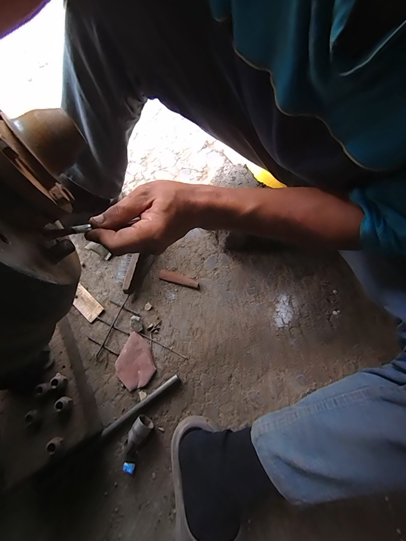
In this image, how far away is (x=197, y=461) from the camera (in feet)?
1.232

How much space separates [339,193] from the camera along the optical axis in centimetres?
29.5

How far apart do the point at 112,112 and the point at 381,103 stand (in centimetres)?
36.6

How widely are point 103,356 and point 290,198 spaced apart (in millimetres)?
496

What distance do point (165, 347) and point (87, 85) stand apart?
1.597 feet

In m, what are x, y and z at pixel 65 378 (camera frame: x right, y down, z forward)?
(-0.268, 0.210, 0.471)

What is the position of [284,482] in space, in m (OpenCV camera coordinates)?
(0.104, 0.272, 0.310)

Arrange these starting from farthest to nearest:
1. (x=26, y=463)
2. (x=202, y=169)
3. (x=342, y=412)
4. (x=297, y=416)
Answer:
(x=202, y=169) → (x=26, y=463) → (x=297, y=416) → (x=342, y=412)

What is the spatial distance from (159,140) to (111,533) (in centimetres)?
90.8

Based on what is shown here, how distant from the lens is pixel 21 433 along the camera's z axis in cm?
43.6

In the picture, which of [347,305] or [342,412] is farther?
[347,305]

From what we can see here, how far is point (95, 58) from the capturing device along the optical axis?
32.6cm

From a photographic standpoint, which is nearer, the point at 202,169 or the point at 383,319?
the point at 383,319

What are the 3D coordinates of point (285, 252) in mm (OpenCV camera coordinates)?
(198, -43, 584)

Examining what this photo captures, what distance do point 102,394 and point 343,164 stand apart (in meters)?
0.581

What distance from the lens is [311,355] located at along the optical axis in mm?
504

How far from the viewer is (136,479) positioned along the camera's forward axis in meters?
0.449

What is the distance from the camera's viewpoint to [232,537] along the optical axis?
33.8cm

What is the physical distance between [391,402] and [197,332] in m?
0.352

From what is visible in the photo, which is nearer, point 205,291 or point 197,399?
point 197,399

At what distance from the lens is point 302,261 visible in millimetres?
570

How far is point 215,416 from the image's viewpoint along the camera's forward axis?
479 millimetres

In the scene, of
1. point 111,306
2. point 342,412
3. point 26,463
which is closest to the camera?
point 342,412
